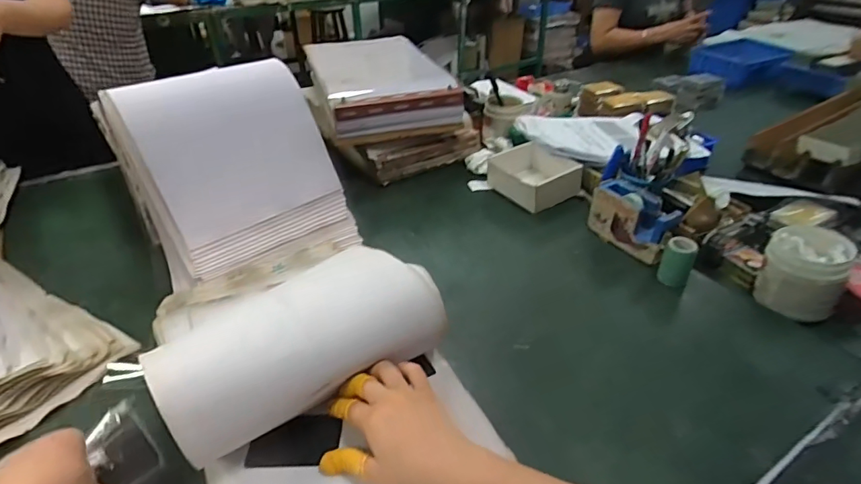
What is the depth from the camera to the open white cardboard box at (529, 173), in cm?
90.4
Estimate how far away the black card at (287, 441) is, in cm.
45.7
